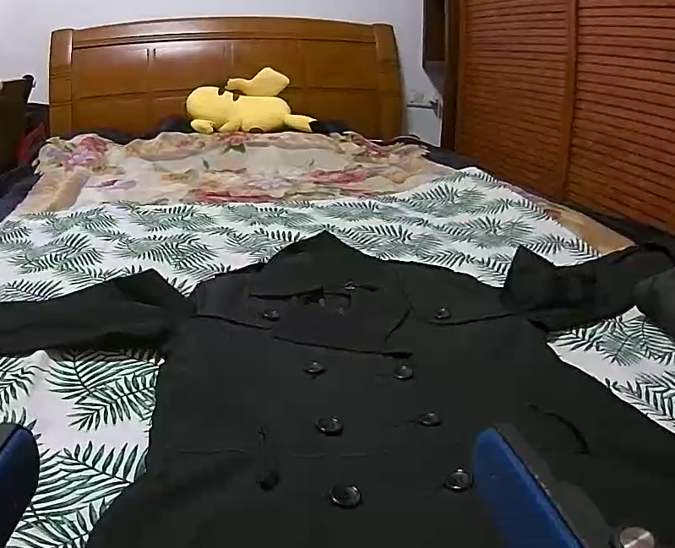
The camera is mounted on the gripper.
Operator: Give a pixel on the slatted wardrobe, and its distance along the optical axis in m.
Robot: 649,13, 0.92 meters
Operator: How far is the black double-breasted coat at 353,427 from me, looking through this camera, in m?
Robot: ~0.45 meters
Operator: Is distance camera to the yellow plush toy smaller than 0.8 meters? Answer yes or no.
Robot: no
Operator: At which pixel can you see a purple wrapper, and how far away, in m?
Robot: no purple wrapper in this image
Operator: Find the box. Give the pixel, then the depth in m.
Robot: not visible
